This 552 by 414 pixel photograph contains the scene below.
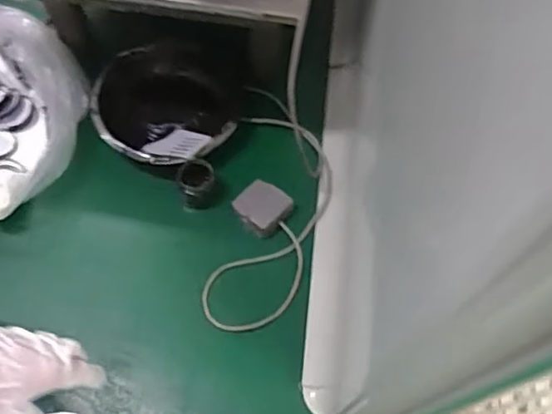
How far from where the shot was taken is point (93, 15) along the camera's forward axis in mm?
1086

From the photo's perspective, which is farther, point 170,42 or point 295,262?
point 170,42

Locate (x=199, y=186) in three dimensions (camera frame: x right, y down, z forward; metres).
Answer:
(-0.129, -0.034, 0.963)

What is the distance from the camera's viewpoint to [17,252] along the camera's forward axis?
0.943m

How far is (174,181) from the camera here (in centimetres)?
97.9

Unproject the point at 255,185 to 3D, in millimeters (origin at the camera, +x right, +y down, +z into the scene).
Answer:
(-35, -36, 981)

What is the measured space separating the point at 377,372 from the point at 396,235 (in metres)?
0.329

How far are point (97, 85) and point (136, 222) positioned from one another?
286 mm

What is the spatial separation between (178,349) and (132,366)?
72mm

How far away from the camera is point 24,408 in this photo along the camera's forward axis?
1.283ft

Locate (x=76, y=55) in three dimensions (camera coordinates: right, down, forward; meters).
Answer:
(-0.379, -0.289, 1.086)

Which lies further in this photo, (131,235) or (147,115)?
(147,115)

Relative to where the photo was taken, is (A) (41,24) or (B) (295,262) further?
(A) (41,24)

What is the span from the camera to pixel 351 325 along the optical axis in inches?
35.47

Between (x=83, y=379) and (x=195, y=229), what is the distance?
0.526 meters

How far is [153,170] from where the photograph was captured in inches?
38.76

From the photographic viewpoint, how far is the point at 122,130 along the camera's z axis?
3.423 ft

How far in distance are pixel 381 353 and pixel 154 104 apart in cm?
63.9

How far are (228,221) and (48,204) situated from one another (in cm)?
30.9

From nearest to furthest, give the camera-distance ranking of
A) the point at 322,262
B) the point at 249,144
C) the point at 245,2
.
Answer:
the point at 245,2, the point at 322,262, the point at 249,144

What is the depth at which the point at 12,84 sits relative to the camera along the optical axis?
3.448ft

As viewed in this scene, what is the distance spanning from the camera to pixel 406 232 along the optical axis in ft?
3.079

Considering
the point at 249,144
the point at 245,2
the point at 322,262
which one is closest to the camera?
the point at 245,2
